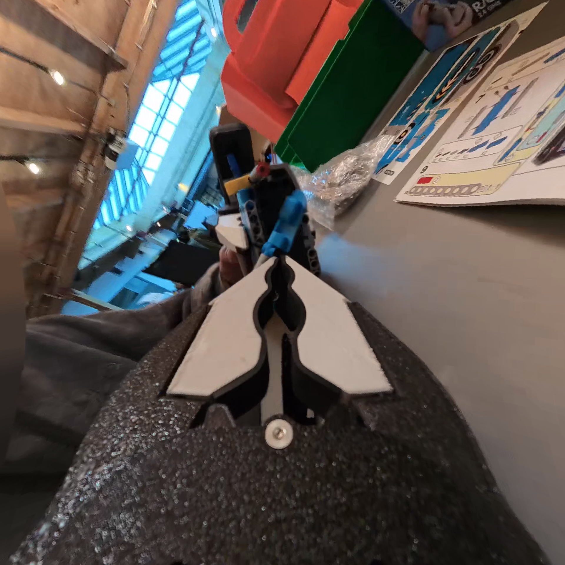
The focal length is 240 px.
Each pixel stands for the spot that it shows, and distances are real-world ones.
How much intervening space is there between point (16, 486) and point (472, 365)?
0.393m

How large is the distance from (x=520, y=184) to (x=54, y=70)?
5133mm

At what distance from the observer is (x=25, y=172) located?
3.579 metres

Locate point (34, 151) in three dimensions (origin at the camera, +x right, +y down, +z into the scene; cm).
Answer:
(-368.4, -193.7, 351.9)

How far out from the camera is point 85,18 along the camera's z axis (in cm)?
316.0

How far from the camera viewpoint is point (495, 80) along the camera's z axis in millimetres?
193

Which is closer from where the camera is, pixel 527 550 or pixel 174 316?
pixel 527 550

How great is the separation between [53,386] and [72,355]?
0.139ft

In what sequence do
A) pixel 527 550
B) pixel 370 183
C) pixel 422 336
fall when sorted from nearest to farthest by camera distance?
pixel 527 550
pixel 422 336
pixel 370 183

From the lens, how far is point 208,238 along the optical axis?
13.206 feet

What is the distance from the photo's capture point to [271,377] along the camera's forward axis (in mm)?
269

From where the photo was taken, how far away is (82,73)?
3.555 meters

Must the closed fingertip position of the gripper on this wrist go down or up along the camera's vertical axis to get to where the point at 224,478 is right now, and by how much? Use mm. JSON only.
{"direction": "down", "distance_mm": 52}

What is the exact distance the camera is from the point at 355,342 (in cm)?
7.8

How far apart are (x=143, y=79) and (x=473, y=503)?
5862 millimetres

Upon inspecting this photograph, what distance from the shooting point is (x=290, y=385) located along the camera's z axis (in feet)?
0.740

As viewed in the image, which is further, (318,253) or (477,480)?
(318,253)

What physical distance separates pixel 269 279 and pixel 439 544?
9.1cm

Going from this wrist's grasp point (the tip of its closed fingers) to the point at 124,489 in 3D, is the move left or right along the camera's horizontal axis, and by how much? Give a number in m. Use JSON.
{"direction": "left", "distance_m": 0.028}

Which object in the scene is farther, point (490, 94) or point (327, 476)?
point (490, 94)

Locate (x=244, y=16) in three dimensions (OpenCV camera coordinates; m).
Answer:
(-0.081, -0.569, 0.506)

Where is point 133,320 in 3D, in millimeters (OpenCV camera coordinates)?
(-260, 66, 414)

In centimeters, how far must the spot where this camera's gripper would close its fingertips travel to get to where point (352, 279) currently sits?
10.6

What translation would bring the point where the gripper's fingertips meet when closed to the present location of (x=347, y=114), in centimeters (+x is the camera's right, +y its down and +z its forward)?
(10.4, -25.0, 22.2)

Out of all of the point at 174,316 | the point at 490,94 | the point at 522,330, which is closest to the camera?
the point at 522,330

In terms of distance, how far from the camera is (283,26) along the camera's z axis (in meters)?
0.477
